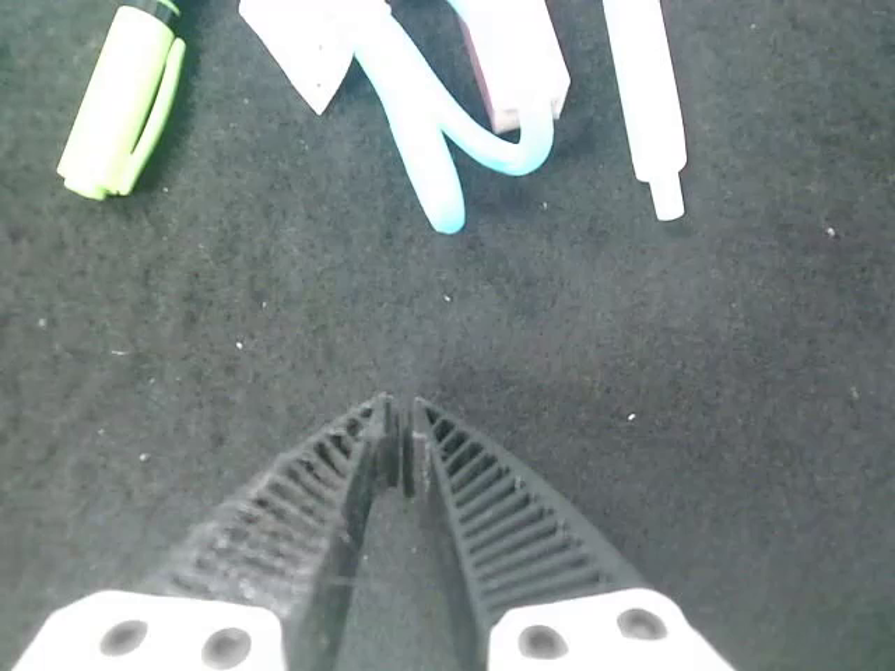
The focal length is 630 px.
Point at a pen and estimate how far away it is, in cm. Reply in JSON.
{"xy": [646, 98], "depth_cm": 15.1}
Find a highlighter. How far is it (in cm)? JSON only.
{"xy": [123, 98], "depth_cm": 14.9}
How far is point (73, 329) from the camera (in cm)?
15.4
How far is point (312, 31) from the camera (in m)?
0.155
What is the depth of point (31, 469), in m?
0.151
